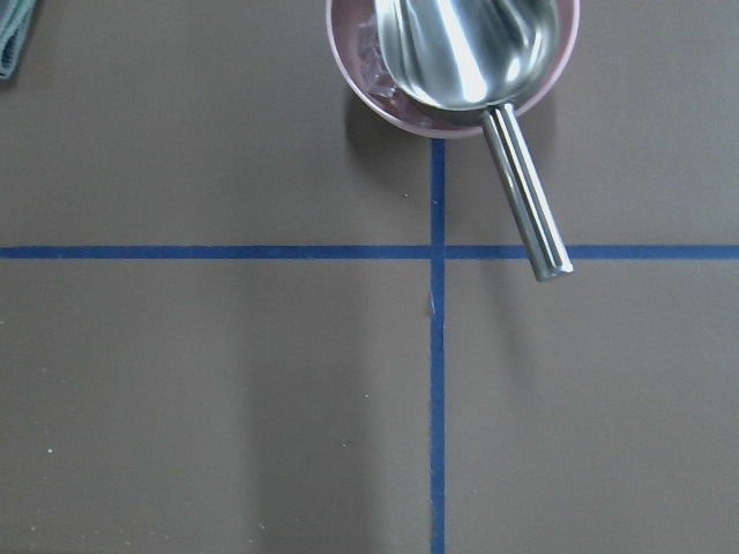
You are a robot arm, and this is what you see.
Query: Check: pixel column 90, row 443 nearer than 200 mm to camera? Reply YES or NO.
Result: NO
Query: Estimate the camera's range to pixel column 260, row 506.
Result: ~391 mm
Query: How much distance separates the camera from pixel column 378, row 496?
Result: ~384 mm
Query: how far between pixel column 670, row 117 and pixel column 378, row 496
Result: ~339 mm
